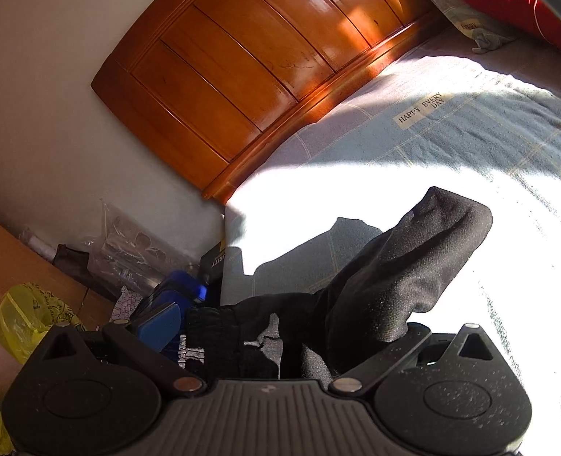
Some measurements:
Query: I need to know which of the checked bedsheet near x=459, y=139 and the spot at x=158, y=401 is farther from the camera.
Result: the checked bedsheet near x=459, y=139
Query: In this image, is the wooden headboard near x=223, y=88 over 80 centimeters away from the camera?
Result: no
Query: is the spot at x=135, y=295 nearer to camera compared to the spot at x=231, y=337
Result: no
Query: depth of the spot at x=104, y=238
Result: approx. 78 centimeters
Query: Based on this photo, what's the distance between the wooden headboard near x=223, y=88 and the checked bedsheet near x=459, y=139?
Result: approx. 54 centimeters
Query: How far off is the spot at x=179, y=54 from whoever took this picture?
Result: approx. 55 centimeters
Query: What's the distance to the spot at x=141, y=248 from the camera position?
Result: approx. 88 centimeters
